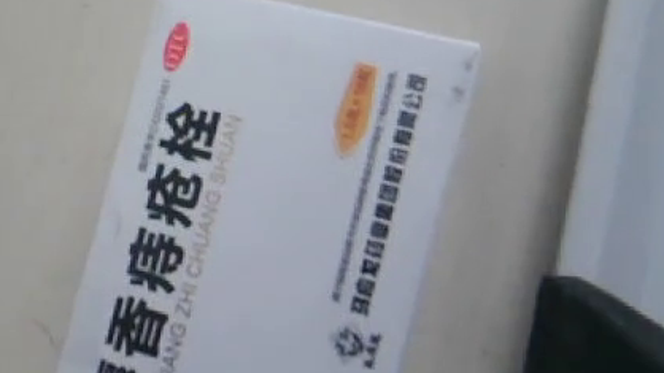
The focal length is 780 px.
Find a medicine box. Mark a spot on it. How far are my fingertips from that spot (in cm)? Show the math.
Where the fingertips would meet: pixel (233, 327), depth ≈ 12.0 cm
Medicine box: pixel (258, 299), depth ≈ 12.9 cm
Ahead = object depth − fingertip depth = 12.9 − 12.0 = 0.9 cm
Right of the fingertips ≈ 0.4 cm
Down from the fingertips ≈ -0.2 cm
Total distance = √(ahead² + right² + down²) = √(0.9² + 0.4² + (-0.2)²) = 1.0 cm
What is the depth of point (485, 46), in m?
0.16
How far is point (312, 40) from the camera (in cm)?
13.1
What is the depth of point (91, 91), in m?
0.18
